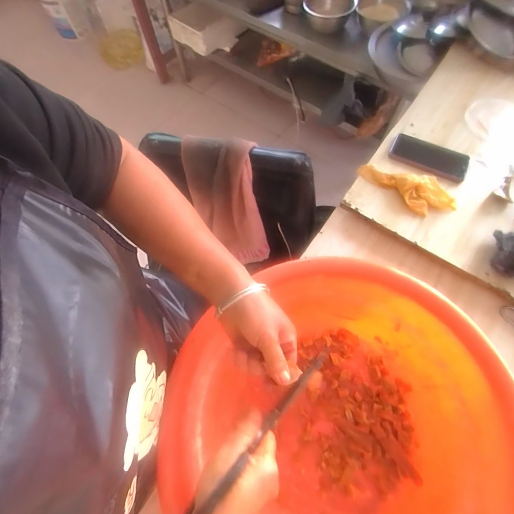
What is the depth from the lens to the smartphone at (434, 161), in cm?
69.0
